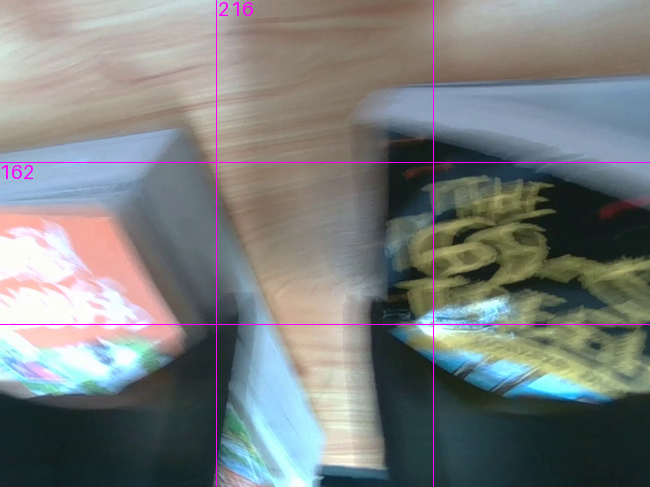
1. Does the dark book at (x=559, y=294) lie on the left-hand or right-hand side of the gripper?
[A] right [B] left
A
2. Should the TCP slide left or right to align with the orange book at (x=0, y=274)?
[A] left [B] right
A
